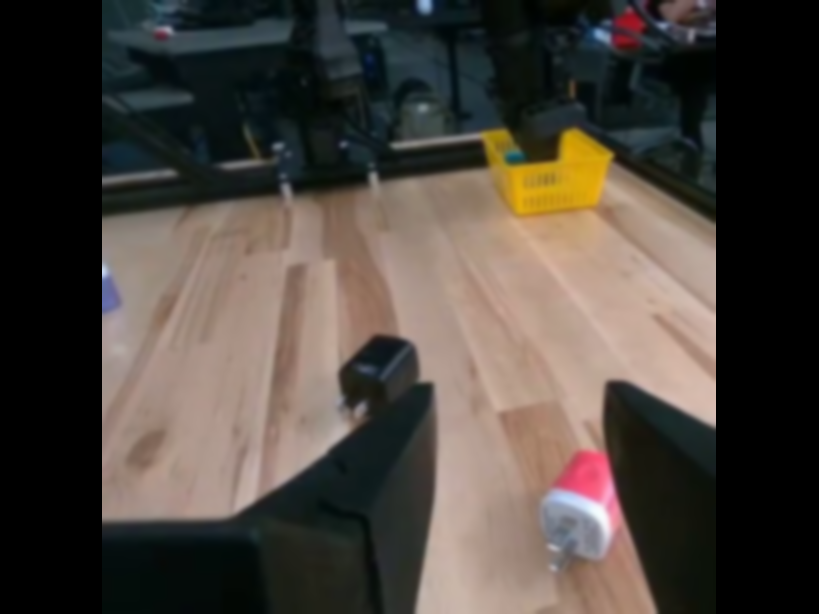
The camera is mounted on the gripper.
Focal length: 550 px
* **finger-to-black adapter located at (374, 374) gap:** 8.3 inches
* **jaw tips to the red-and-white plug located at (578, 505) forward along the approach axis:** 3.3 inches
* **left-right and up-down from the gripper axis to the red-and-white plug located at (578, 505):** 1.2 inches right / 3.8 inches down
